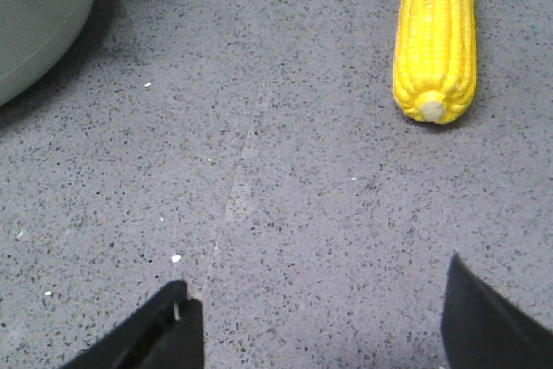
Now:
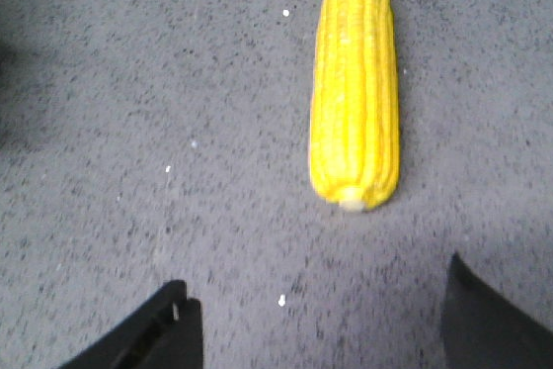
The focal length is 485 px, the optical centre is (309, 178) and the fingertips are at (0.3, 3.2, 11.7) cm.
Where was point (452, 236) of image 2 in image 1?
[519, 157]
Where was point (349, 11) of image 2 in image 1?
out of view
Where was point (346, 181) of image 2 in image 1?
[430, 83]
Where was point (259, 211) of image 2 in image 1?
[339, 124]
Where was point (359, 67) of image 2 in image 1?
out of view
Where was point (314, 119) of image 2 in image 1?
[400, 39]
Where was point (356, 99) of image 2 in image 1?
[442, 20]
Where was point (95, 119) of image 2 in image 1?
[198, 45]
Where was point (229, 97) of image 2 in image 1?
[317, 37]
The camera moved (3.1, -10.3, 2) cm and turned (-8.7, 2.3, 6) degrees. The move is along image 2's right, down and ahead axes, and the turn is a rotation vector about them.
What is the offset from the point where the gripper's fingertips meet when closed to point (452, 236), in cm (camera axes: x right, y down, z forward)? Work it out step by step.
In image 1: (519, 157)
Lens distortion: small
With the camera's turn undone = (519, 157) rotated by (8.7, -2.3, -6) degrees = (493, 62)
Parallax in y = 62 - 236 = -174 px
Pixels from centre = 62 - 178 = -116 px
Depth = (focal length × move down - pixels from centre × move ahead) / parallax = (485 × (-10.3) - (-116) × 2) / (-174) = (-4995.5 - (-232)) / (-174) = -4763.5 / (-174) = 27.4 cm
Right of the camera = (x - centre x) × depth / focal length = (452 - 309) × 27.4 / 485 = 8.1 cm
Down from the camera = (y - centre y) × depth / focal length = (236 - 178) × 27.4 / 485 = 3.3 cm
Offset = (right, down, depth) - fingertips = (8.1, 3.3, 27.4) - (0.3, 3.2, 11.7) = (7.8, 0.1, 15.7) cm
Between the fingers? no
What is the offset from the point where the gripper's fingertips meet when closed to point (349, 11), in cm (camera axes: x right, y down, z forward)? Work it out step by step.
In image 1: out of view, so can't triangulate
Depth ≈ 28.2 cm
Right of the camera = (x - centre x) × depth / focal length = (349 - 309) × 28.2 / 485 = 2.3 cm
Down from the camera = (y - centre y) × depth / focal length = (11 - 178) × 28.2 / 485 = -9.7 cm
Offset = (right, down, depth) - fingertips = (2.3, -9.7, 28.2) - (0.3, 3.2, 11.7) = (2.0, -12.9, 16.5) cm
Between the fingers? no
